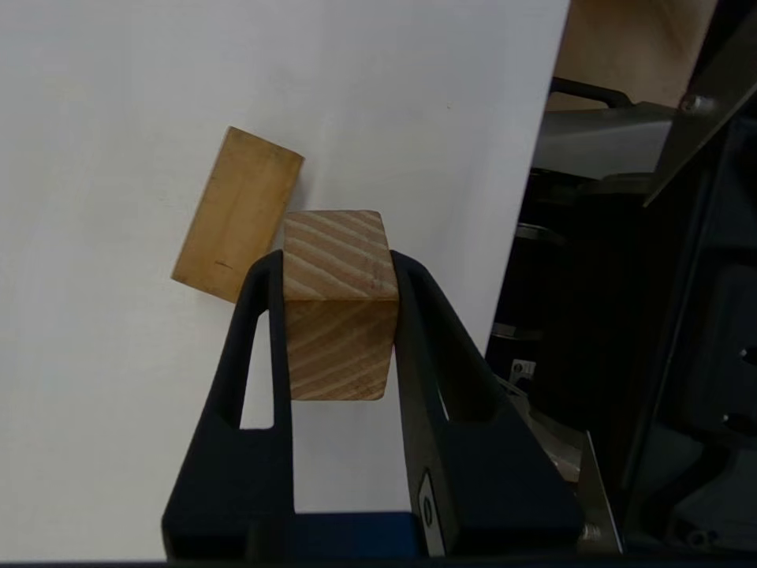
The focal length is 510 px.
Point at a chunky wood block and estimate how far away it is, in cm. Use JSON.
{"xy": [339, 303], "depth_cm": 11.2}
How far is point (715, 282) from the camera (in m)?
0.232
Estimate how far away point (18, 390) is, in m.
0.224
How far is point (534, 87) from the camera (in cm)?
23.4
